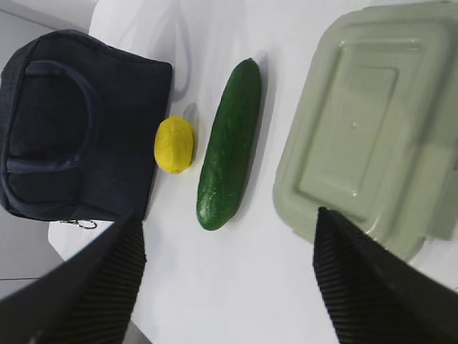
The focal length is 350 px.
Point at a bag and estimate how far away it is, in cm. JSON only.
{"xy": [83, 102], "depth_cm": 39.9}
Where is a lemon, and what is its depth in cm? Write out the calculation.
Location: (174, 145)
Endpoints: (174, 116), (174, 173)
Apparent size = 173 − 116 = 57 px
Actual size ≈ 6.8 cm
Distance from the camera = focal length × actual size / apparent size = 350 × 6.8 / 57 = 41.8 cm
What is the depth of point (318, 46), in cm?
23.5
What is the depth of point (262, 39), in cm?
37.2
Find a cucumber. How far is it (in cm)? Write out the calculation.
Location: (225, 168)
Endpoints: (211, 230), (250, 59)
Apparent size = √((250 − 211)² + (230 − 59)²) = 175 px
Actual size ≈ 17.4 cm
Distance from the camera = focal length × actual size / apparent size = 350 × 17.4 / 175 = 34.8 cm
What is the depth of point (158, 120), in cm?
48.9
